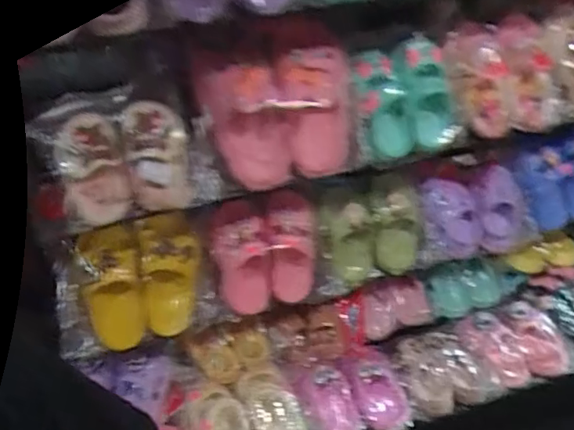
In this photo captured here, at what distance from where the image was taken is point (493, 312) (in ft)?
3.42

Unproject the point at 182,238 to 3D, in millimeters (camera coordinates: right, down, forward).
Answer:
(-164, 36, 857)

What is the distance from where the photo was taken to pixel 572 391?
938 millimetres

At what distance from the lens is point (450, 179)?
1.01 metres

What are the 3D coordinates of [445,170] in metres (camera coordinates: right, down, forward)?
(0.296, -0.084, 1.028)

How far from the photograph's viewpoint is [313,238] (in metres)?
0.90

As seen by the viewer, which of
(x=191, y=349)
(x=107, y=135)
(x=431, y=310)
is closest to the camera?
(x=107, y=135)

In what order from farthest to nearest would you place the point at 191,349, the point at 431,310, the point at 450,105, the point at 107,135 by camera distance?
the point at 431,310 → the point at 191,349 → the point at 450,105 → the point at 107,135

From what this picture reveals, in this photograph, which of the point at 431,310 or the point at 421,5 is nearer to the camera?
the point at 421,5

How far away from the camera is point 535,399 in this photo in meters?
0.94

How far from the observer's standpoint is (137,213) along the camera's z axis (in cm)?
74.2

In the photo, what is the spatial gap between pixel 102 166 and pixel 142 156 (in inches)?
2.01

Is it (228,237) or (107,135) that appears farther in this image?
(228,237)

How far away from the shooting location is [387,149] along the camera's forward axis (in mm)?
804

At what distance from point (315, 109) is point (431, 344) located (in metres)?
0.51

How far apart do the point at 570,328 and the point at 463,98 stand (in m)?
0.52

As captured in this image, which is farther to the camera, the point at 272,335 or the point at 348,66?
the point at 272,335

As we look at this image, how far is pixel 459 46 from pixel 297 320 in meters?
0.54

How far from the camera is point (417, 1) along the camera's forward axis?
70.7 cm

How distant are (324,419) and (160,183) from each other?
0.47 metres

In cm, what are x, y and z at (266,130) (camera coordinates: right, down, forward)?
(-2.8, -11.7, 76.0)

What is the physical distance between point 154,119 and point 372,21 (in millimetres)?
323

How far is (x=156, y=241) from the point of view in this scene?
0.85 metres
